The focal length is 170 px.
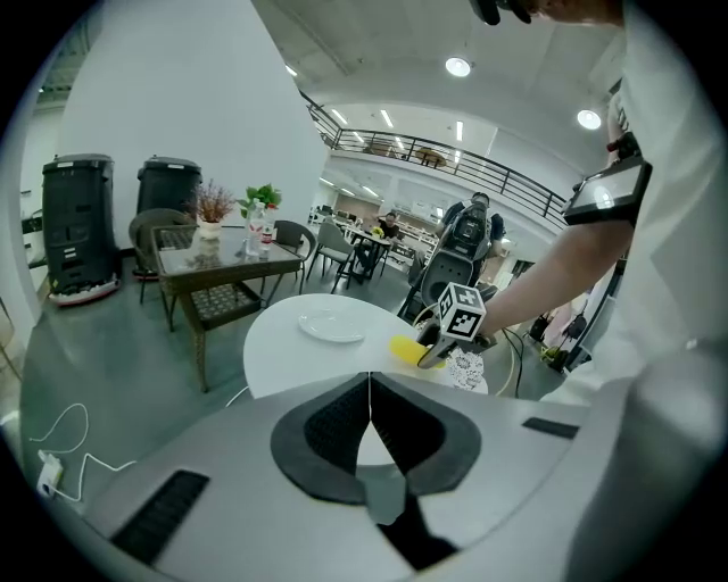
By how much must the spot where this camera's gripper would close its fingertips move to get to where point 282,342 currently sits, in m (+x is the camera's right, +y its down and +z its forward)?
(-0.174, 0.051, 0.207)

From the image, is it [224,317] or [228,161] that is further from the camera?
[228,161]

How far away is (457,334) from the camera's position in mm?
294

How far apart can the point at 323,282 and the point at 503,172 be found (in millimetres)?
4984

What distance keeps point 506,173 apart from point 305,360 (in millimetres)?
5406

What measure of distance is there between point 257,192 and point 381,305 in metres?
1.853

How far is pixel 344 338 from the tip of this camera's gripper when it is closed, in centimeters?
29.0

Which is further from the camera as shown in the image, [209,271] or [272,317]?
[209,271]

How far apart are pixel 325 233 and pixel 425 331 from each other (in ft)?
5.520

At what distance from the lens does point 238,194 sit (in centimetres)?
178.6

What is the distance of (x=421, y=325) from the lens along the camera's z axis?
0.854 m

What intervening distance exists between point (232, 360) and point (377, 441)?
3.549ft

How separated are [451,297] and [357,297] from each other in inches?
76.67

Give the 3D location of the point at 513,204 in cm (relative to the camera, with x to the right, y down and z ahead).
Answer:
(331.7, -194.9, 291.5)

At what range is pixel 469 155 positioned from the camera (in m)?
3.323

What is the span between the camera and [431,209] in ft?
13.577

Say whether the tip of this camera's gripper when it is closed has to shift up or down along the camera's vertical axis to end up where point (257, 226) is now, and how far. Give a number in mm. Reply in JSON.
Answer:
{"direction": "up", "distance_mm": 321}

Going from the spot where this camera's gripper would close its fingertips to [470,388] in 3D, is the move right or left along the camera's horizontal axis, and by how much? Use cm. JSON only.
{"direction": "right", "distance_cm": 43.7}

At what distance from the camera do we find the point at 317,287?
2079mm

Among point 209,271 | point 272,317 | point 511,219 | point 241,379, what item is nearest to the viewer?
point 272,317

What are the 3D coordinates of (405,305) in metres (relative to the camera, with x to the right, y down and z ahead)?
(0.500, 0.187, 2.135)

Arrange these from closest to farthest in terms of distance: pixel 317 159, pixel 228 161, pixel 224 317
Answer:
pixel 224 317 → pixel 228 161 → pixel 317 159

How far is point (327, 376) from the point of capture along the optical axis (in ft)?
0.926

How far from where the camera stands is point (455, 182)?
332.1 cm

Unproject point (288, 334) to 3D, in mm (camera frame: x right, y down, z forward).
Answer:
(-165, 95, 342)

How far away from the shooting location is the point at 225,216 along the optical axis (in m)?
0.669

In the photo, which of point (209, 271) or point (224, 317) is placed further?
point (224, 317)
